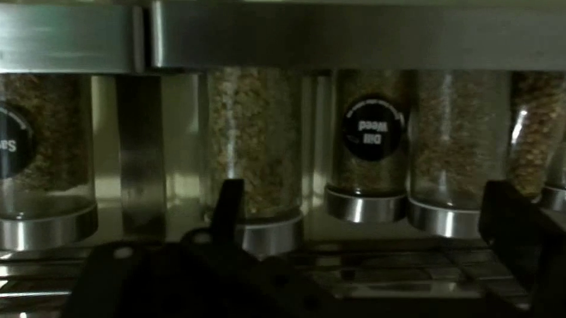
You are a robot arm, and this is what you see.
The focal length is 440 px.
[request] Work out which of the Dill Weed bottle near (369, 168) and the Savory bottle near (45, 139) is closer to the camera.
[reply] the Savory bottle
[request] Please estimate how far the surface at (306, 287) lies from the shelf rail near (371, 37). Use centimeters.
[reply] approx. 10.8 cm
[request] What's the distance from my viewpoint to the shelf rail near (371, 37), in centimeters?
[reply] approx. 16.6 cm
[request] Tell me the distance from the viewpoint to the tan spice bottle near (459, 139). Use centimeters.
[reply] approx. 19.1 cm
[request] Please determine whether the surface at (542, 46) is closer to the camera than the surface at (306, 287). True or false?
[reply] false
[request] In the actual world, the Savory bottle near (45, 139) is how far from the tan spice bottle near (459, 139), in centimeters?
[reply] approx. 17.2 cm
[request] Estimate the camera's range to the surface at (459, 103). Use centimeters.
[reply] approx. 18.7 cm
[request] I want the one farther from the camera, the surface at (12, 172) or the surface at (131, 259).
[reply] the surface at (12, 172)
